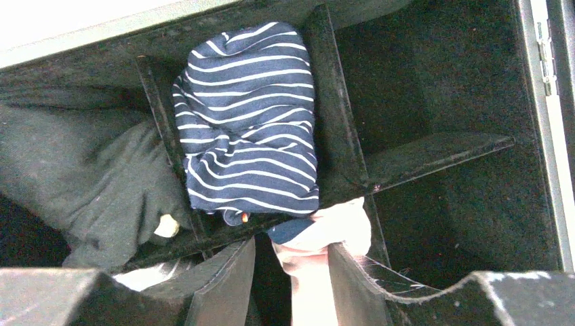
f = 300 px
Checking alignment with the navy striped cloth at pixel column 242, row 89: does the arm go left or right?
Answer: left
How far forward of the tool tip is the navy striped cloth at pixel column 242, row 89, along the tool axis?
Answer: 3.2 cm
